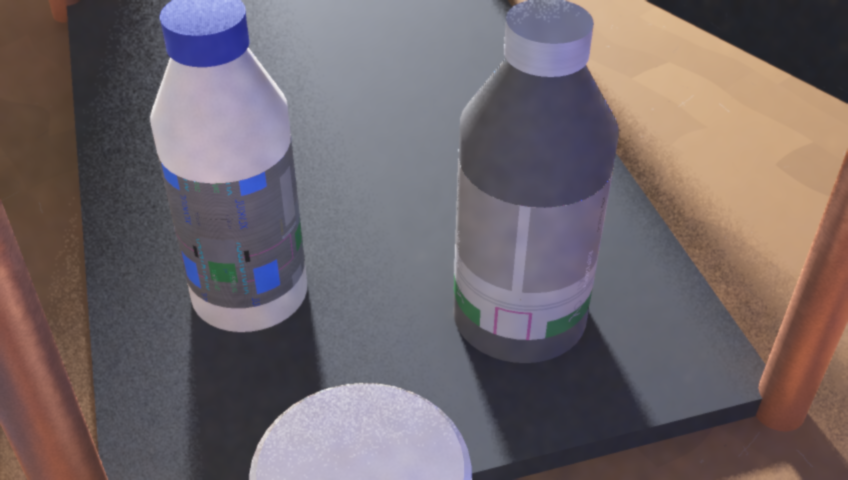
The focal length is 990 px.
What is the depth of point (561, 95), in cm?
34.2
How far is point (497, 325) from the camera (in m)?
0.406
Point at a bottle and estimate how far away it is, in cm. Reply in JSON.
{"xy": [533, 189], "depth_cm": 35.2}
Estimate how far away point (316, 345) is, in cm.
42.5
